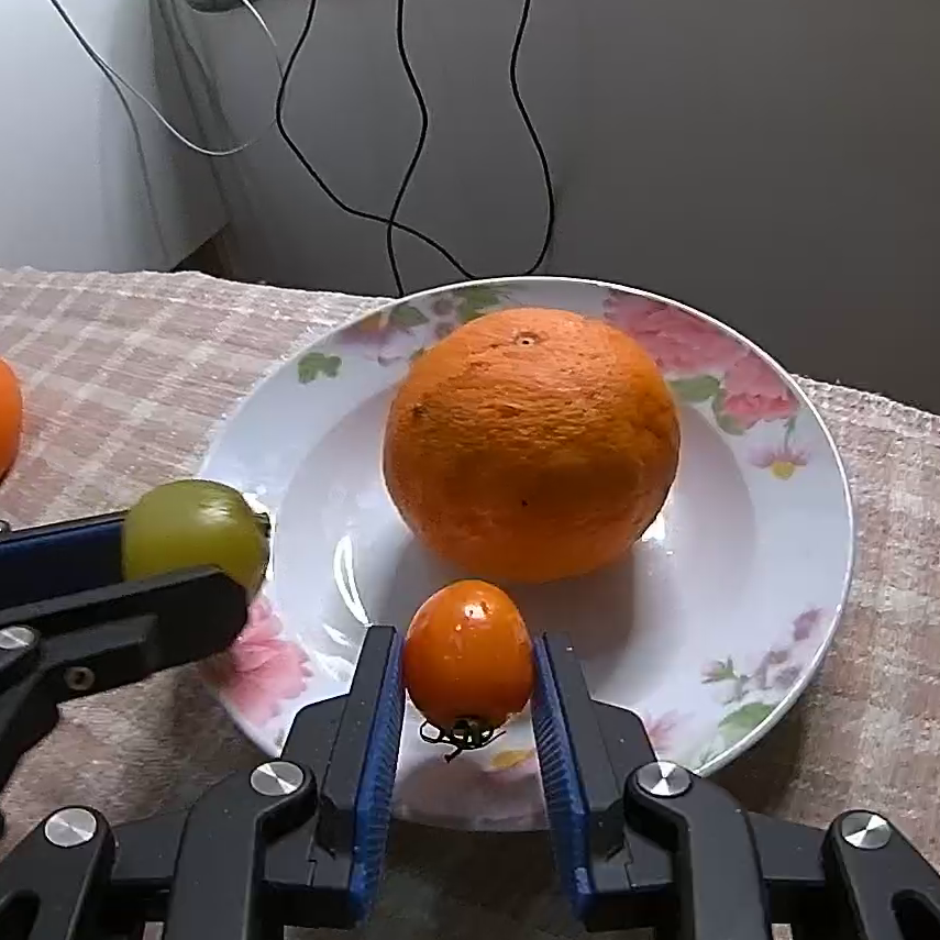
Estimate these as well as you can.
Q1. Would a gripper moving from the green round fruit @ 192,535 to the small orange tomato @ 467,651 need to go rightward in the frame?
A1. yes

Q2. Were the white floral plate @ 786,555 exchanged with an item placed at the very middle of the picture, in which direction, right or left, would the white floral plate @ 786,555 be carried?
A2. left

